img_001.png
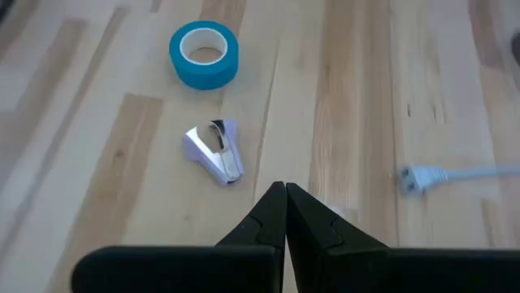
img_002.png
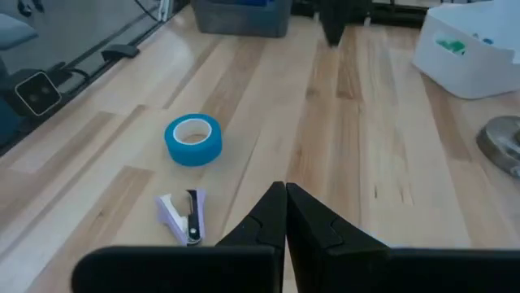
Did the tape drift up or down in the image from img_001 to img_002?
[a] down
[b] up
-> a
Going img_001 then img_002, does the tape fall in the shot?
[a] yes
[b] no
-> a
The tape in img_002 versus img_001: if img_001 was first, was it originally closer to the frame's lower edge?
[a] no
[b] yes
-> a
